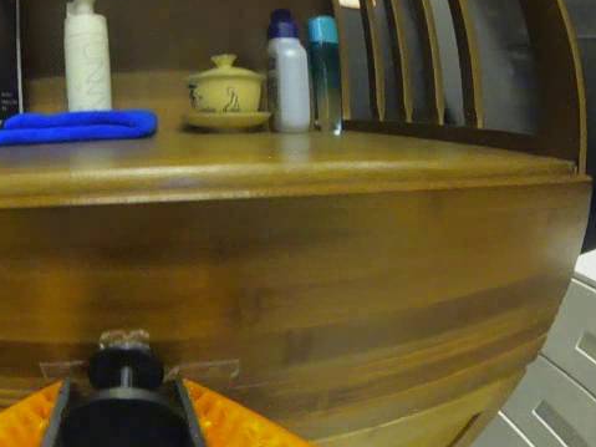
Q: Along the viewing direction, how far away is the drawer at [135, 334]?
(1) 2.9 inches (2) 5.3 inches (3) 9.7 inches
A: (2) 5.3 inches
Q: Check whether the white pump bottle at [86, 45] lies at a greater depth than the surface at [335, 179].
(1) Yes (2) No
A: (1) Yes
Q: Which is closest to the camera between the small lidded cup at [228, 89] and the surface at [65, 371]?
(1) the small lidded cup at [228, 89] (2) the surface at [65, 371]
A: (2) the surface at [65, 371]
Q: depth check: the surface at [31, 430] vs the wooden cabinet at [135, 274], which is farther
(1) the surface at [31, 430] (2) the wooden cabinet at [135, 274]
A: (2) the wooden cabinet at [135, 274]
